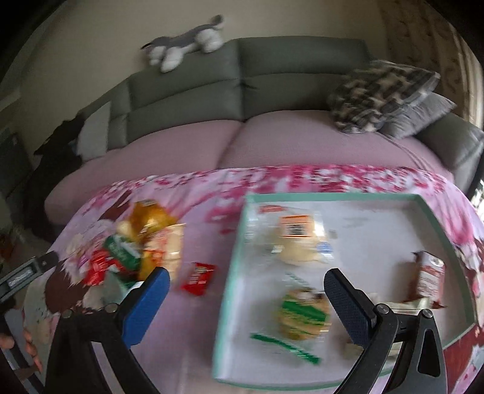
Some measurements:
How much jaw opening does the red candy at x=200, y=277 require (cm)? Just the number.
2
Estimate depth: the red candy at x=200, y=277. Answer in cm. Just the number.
20
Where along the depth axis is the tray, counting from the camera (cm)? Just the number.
21
